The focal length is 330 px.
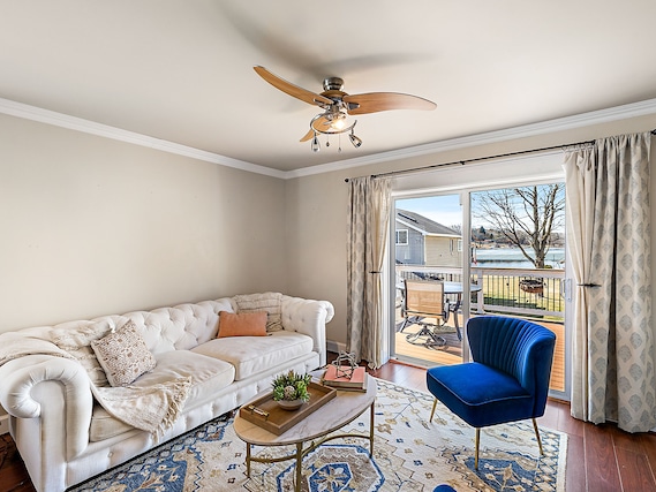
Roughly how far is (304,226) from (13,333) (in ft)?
10.4

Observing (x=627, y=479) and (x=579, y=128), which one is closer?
(x=627, y=479)

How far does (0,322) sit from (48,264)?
513 mm

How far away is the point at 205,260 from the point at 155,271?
594 mm

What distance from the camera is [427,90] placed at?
2.36 meters

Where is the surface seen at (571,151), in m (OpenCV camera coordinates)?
(2.07, -0.81, 2.84)

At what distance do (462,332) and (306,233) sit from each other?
93.3 inches

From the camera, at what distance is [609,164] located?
264 centimetres

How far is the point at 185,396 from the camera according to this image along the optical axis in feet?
7.57

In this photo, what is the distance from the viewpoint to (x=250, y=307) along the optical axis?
3.82 meters

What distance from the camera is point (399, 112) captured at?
2.75 metres

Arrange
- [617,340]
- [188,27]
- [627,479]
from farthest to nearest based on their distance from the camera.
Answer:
1. [617,340]
2. [627,479]
3. [188,27]

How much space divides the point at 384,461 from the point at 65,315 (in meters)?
2.81

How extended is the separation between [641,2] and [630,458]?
2.71m

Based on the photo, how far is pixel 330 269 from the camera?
4.47m

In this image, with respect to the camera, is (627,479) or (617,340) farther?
(617,340)

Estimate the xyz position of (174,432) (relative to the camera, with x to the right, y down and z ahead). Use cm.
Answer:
(-109, 132, 236)

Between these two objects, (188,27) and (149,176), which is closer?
(188,27)

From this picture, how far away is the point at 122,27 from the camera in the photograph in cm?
168

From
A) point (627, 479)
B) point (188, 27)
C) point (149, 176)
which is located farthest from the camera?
point (149, 176)

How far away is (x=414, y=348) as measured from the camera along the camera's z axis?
4.09m

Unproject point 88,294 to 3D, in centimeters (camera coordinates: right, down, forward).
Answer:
(-213, 43, 296)

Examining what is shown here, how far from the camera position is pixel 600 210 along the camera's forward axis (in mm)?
2690
